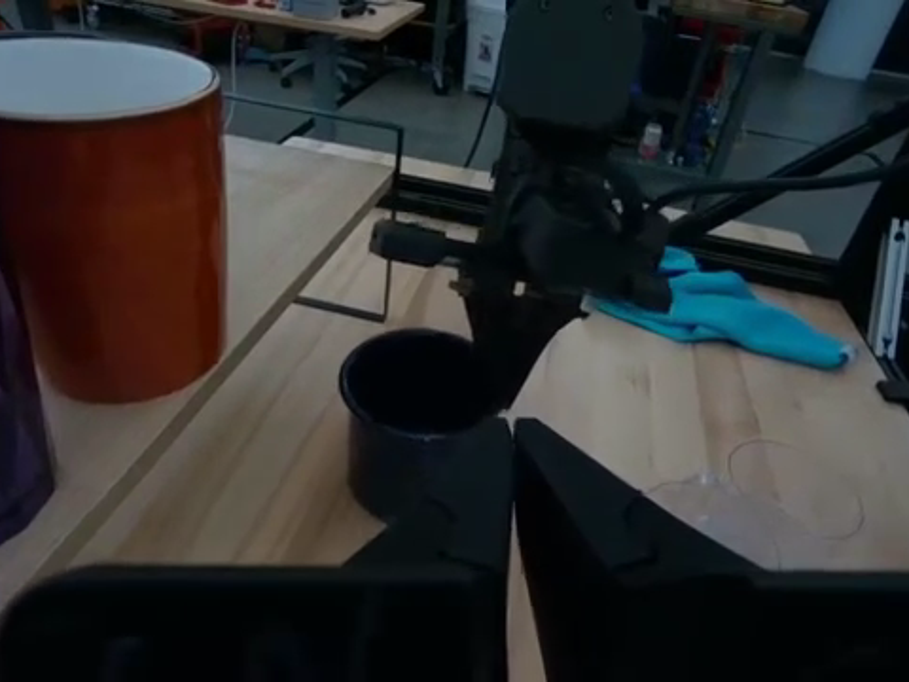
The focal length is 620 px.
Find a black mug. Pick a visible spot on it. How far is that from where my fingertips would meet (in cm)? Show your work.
Where the fingertips would meet: at (521, 454), depth ≈ 11.0 cm
Black mug: at (415, 394), depth ≈ 40.2 cm
Forward = object depth − fingertip depth = 40.2 − 11.0 = 29.2 cm
Right of the fingertips ≈ -4.2 cm
Down from the fingertips ≈ 1.2 cm
Total distance = √(forward² + right² + down²) = √(29.2² + (-4.2)² + 1.2²) = 29.5 cm
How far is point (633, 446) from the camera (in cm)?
48.7
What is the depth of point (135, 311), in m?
0.22
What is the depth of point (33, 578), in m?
0.18
